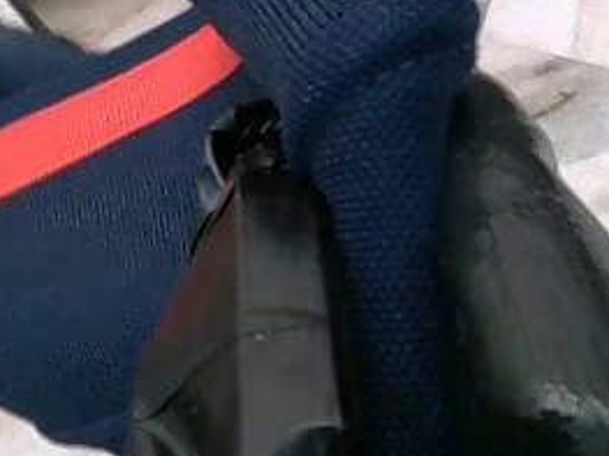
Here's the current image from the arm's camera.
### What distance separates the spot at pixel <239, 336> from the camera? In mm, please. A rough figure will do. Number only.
63

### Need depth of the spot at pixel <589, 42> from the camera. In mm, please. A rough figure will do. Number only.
1013

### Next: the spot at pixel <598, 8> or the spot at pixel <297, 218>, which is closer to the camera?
spot at pixel <297, 218>

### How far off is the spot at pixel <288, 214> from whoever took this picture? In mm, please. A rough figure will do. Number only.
72

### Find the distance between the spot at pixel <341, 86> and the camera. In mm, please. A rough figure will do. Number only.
73

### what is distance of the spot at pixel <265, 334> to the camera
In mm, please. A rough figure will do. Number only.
63

